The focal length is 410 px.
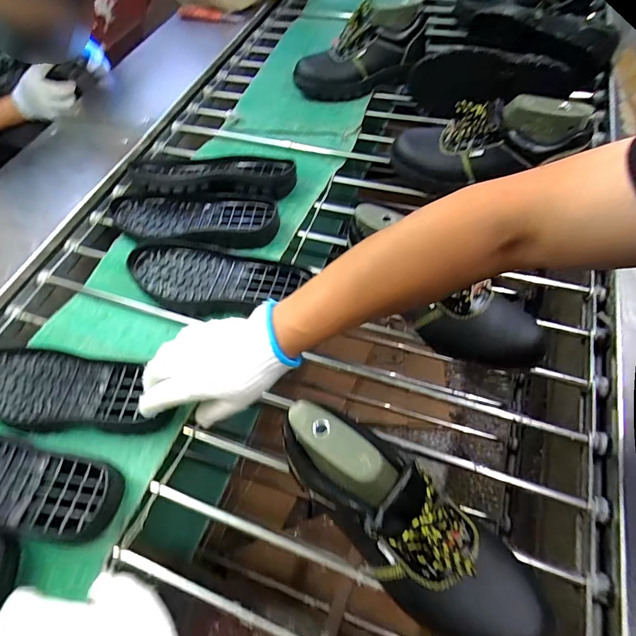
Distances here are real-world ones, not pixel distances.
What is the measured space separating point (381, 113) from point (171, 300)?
0.57 metres

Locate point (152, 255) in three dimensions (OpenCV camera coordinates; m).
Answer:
(-0.254, -0.096, 0.632)

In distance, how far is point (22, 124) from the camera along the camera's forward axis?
970mm

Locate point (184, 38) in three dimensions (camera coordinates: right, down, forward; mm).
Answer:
(-343, -718, 1052)

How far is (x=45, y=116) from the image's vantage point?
2.979 feet

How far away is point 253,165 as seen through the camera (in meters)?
0.72

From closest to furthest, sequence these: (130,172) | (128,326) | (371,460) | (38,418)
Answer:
(371,460) < (38,418) < (128,326) < (130,172)

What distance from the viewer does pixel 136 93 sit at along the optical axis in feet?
3.88

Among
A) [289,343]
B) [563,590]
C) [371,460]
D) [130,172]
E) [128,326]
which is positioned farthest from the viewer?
[130,172]

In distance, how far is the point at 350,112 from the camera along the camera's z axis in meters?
0.83

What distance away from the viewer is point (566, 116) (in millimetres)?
570

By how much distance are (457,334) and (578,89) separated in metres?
0.64

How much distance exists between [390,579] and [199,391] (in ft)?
0.81

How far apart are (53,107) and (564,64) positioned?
3.356ft

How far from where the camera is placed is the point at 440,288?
360mm

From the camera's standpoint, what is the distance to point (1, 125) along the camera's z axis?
935mm

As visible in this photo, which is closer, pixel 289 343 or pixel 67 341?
pixel 289 343

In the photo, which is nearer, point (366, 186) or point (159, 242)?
point (159, 242)

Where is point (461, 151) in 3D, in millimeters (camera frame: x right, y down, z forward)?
(221, -257, 632)

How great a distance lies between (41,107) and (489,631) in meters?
1.17

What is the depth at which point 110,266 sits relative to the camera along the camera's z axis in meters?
0.65

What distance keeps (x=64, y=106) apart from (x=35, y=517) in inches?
33.62

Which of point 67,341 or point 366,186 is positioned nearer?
point 67,341
